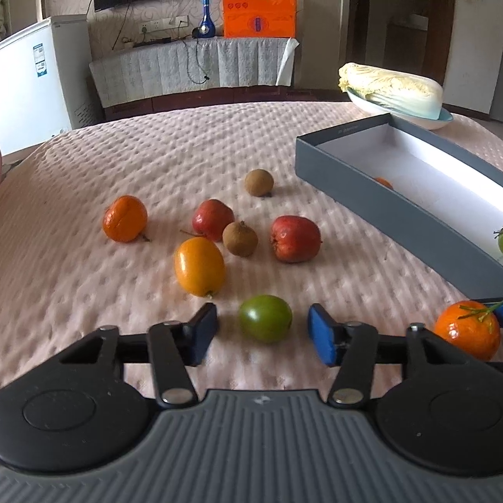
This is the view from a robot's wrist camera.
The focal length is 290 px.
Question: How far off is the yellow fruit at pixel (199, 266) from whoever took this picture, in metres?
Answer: 0.168 metres

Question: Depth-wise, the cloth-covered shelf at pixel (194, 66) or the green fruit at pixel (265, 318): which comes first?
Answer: The green fruit

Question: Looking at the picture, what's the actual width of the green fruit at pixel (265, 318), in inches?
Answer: 1.2 inches

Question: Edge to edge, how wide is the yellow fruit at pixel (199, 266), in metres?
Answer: 0.031 metres

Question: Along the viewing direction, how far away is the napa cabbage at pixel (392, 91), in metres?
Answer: 0.408 metres

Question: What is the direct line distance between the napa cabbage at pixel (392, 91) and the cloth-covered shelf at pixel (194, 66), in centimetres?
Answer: 138.6 centimetres

